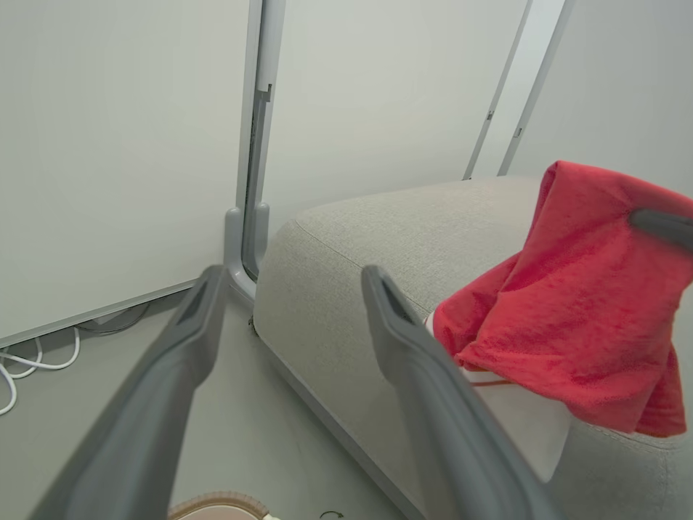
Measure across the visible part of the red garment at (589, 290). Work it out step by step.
Physical size ≈ 12.9 cm
Edges: (550, 397), (631, 177)
Size in pixels = sqrt((631 - 550)^2 + (397 - 177)^2) = 234 px
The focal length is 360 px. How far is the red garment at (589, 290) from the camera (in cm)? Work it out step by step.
Depth = focal length * physical size / size in pixels = 360 * 12.9 / 234 = 19.8 cm
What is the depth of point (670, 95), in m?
0.995
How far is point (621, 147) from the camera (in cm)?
111.6
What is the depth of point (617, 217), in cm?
19.4
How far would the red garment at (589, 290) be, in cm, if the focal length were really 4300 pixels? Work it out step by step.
Depth = focal length * physical size / size in pixels = 4300 * 12.9 / 234 = 237.1 cm
